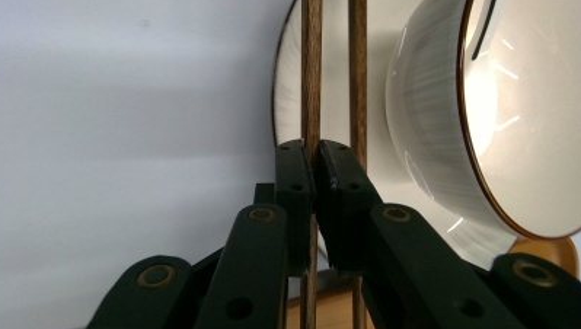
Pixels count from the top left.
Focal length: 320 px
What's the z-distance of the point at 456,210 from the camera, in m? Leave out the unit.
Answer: 0.129
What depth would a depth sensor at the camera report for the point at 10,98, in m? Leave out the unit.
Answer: 0.103
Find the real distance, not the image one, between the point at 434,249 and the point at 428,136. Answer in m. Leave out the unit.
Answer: 0.060
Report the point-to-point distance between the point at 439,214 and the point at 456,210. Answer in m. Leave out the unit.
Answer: 0.052
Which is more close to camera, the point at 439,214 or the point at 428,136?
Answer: point at 428,136
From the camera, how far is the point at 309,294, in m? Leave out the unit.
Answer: 0.105
